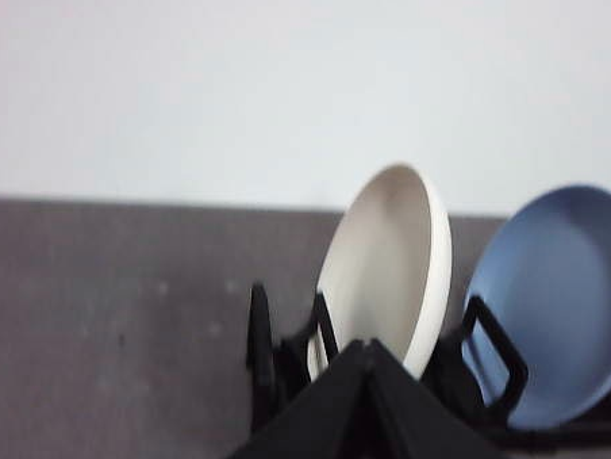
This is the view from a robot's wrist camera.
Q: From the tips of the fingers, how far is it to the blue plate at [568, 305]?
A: 400 millimeters
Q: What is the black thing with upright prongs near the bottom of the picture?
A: It looks like a rack for holding dishes upright.
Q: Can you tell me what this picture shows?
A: A cream-coloured dish and a blue dish stand on edge in a black rack, with a dark grey surface and a pale wall behind them.
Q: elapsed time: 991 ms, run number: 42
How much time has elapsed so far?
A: 991 ms
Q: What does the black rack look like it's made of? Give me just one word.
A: Plastic
